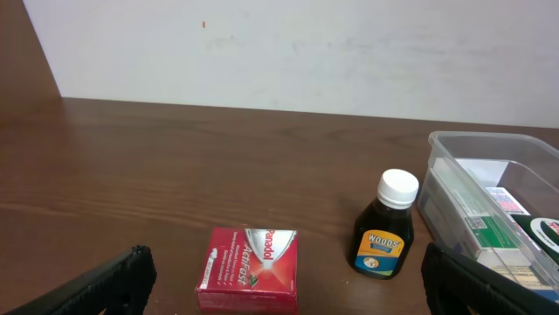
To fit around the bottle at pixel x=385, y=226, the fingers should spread 4.8 cm.
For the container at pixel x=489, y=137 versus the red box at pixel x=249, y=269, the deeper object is the container.
